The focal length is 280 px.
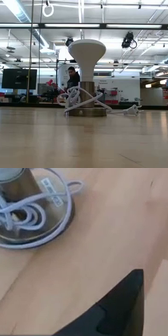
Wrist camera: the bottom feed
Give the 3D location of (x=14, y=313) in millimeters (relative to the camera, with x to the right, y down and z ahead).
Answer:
(-66, 60, 299)

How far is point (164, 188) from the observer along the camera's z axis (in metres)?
0.339

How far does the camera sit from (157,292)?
10.81 inches

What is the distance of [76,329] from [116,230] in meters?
0.264

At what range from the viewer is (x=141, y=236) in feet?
1.018

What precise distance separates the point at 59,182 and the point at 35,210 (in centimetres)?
9.1

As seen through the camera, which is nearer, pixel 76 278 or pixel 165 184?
pixel 76 278

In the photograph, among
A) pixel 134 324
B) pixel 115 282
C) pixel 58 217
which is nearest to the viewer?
pixel 134 324

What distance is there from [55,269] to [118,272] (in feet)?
0.225

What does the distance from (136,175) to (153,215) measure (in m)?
0.071

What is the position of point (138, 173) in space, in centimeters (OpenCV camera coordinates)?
(7.3, -10.6, 36.0)

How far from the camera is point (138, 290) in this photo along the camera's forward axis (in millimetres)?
84

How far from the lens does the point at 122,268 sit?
296 millimetres

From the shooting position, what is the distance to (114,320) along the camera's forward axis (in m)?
0.066

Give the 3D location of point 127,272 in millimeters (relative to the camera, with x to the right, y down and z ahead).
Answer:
(47, 22, 293)

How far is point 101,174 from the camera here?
37.1 cm

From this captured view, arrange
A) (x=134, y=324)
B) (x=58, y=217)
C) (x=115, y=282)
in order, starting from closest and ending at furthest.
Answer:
(x=134, y=324), (x=115, y=282), (x=58, y=217)

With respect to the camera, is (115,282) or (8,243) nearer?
(115,282)

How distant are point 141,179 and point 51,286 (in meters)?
0.176

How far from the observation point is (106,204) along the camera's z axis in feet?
1.128

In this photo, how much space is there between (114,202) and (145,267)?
0.321 feet

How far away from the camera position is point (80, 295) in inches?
11.49

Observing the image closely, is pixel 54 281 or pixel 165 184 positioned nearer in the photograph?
pixel 54 281
